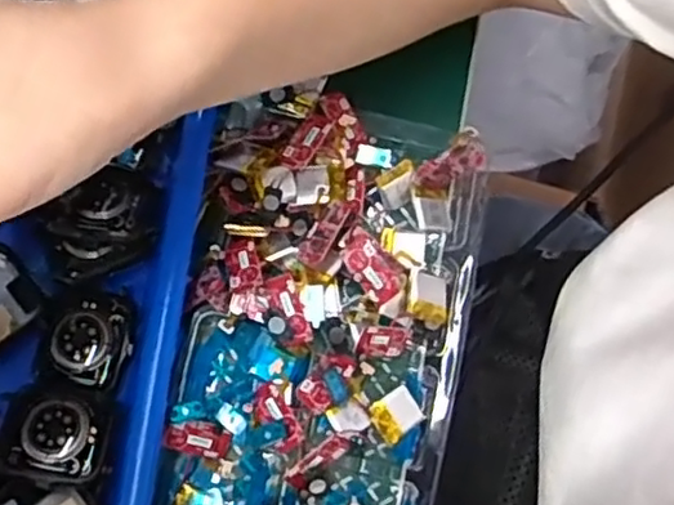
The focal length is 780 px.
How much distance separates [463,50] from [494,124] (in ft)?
1.536

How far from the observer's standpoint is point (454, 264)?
1.149 ft

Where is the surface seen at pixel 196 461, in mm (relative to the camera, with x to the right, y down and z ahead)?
(-58, 87, 322)

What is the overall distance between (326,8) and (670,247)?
16.7cm

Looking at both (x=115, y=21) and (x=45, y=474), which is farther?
(x=45, y=474)

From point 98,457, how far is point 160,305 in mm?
67

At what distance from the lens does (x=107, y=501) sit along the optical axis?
0.296m

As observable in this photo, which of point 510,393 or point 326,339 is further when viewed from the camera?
point 510,393

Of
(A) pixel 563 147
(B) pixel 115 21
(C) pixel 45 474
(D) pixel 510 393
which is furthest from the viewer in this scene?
(A) pixel 563 147

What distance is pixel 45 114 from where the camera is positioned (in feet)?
0.614

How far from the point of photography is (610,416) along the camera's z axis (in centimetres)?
33.0

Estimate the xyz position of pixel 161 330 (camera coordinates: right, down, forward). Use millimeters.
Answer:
(-73, 32, 324)

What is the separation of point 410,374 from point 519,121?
1.734 ft

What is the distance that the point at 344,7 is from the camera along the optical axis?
26.6cm

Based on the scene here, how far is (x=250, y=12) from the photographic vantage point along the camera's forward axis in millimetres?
231

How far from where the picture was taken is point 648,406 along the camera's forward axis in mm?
312

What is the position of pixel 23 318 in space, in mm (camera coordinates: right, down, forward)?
(-126, 27, 311)

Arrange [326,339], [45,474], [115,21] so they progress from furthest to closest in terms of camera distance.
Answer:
[326,339]
[45,474]
[115,21]

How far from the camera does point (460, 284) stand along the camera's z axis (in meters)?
0.351

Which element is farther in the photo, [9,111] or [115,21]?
[115,21]

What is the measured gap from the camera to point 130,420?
0.308 m

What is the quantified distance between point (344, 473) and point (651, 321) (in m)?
0.139

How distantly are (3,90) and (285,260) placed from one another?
17.4cm
